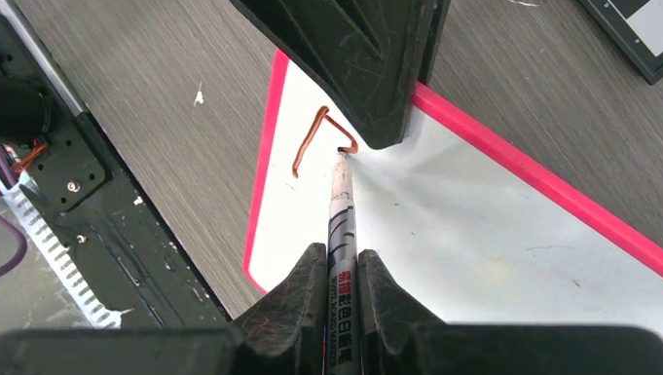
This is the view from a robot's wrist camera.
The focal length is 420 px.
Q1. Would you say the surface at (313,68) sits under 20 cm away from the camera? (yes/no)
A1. yes

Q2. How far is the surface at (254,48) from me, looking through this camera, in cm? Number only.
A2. 38.7

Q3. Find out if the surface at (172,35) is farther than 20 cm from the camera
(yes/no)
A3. yes

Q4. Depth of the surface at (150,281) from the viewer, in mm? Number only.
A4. 420

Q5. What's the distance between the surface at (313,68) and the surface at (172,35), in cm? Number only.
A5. 32.1

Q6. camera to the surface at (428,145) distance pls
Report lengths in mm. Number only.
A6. 149

